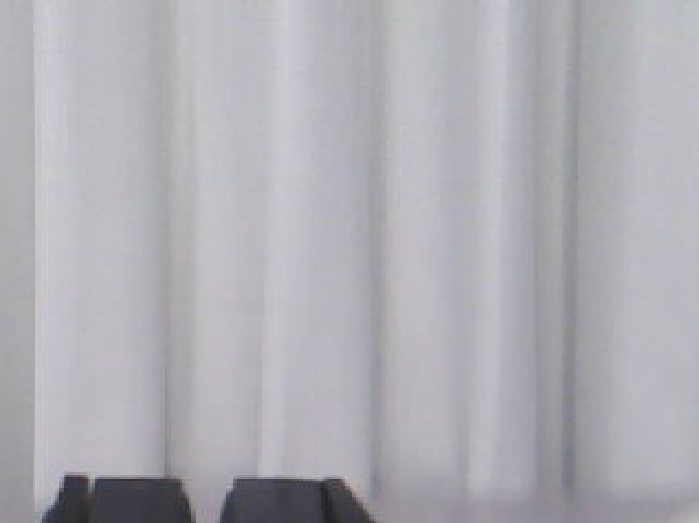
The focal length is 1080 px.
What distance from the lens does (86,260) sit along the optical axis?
0.724 meters

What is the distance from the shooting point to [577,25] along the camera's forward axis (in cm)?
78.4

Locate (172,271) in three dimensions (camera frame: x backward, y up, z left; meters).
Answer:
(-0.754, -0.007, 0.125)

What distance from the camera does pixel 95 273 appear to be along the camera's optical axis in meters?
0.726

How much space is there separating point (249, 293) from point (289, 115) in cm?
12.7

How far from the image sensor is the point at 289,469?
0.739 metres

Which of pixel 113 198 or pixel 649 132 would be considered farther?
pixel 649 132

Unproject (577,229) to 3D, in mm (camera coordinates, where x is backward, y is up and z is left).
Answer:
(-801, 22, -160)

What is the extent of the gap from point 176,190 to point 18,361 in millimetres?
167

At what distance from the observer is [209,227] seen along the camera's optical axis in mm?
755

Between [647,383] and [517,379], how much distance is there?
9.4 cm

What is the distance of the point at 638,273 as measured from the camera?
0.787 m

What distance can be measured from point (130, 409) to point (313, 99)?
0.247 metres

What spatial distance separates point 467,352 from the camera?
77.0cm

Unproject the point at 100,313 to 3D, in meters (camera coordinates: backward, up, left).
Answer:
(-0.728, -0.035, 0.171)

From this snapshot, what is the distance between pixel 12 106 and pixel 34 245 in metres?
0.099

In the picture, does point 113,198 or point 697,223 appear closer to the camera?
point 113,198

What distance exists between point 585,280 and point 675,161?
100 mm

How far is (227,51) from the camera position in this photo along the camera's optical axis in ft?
2.425

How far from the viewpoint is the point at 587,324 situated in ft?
2.633
